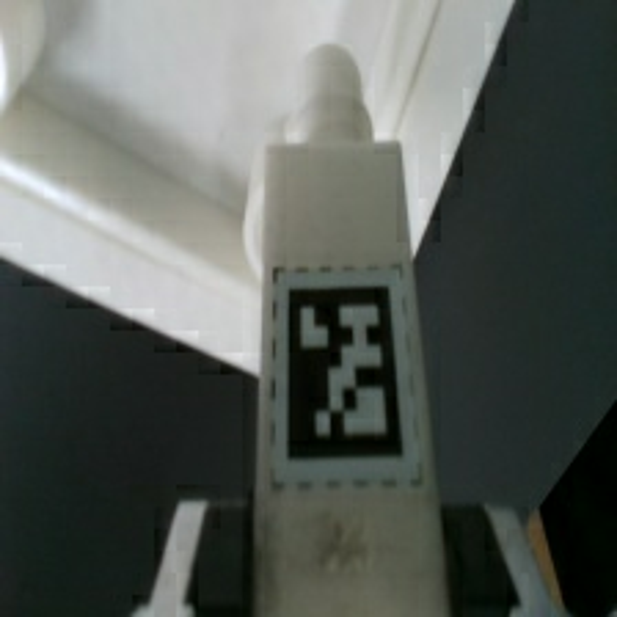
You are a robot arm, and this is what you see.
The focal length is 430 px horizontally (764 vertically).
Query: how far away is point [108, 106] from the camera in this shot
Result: Roughly 6.8 in.
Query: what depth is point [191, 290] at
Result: It's 6.8 in away.
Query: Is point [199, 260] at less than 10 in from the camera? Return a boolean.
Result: True
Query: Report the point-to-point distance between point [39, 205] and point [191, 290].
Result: Around 2.2 in.
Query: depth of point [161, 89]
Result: Maybe 6.7 in.
